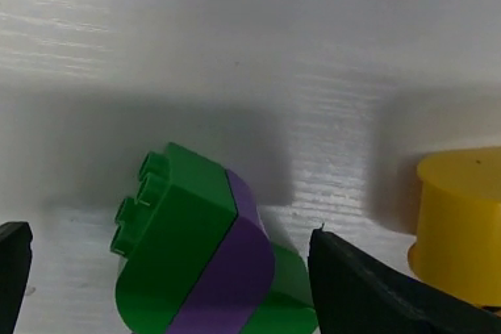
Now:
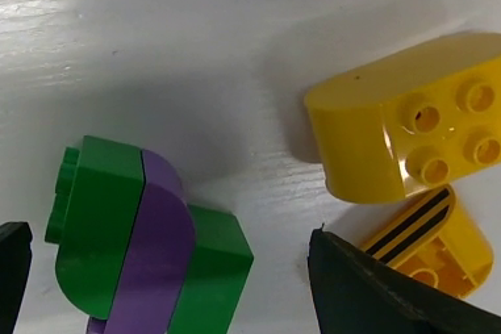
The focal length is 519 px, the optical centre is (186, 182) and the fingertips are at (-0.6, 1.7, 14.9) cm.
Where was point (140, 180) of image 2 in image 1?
[231, 211]
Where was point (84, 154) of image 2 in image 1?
[175, 168]
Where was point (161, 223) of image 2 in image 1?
[242, 259]
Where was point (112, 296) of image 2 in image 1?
[168, 322]
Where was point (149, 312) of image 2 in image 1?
out of view
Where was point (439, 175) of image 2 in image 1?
out of view
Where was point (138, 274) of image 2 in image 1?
[202, 305]
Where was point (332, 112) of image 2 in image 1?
[453, 196]
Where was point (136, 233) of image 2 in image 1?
[212, 263]
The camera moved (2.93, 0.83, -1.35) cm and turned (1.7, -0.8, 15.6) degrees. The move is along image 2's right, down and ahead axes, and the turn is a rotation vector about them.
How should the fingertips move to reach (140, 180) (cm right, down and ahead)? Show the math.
Same point in image 1: (231, 211)
Lens distortion: small
With the camera's turn undone = (231, 211) rotated by (-1.7, 0.8, -15.6) degrees = (247, 212)
Shift in x = 247 - 140 = 107 px
Pixels from centre = 247 - 186 = 61 px
Depth = (focal length · move right - pixels from centre · move ahead) / shift = (519 · 2.93 - 61 · (-1.35)) / 107 = (1520.67 - (-82.35)) / 107 = 1603.02 / 107 = 15.0 cm
Right of the camera = (x - centre x) · depth / focal length = (140 - 186) · 15.0 / 519 = -1.3 cm
Down from the camera = (y - centre y) · depth / focal length = (180 - 182) · 15.0 / 519 = -0.1 cm
Offset = (right, down, depth) - fingertips = (-1.3, -0.1, 15.0) - (-0.6, 1.7, 14.9) = (-0.7, -1.8, 0.1) cm
Would closing now pinch that exact spot? maybe
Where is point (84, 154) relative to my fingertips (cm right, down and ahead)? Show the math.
Same point in image 1: (175, 168)
Lens distortion: small
With the camera's turn undone = (175, 168) rotated by (-1.7, 0.8, -15.6) degrees = (181, 186)
Shift in x = 181 - 84 = 97 px
Pixels from centre = 181 - 186 = -5 px
Depth = (focal length · move right - pixels from centre · move ahead) / shift = (519 · 2.93 - (-5) · (-1.35)) / 97 = (1520.67 - 6.75) / 97 = 1513.92 / 97 = 15.6 cm
Right of the camera = (x - centre x) · depth / focal length = (84 - 186) · 15.6 / 519 = -3.1 cm
Down from the camera = (y - centre y) · depth / focal length = (154 - 182) · 15.6 / 519 = -0.8 cm
Offset = (right, down, depth) - fingertips = (-3.1, -0.8, 15.6) - (-0.6, 1.7, 14.9) = (-2.5, -2.5, 0.7) cm
Would closing now pinch that exact spot? no
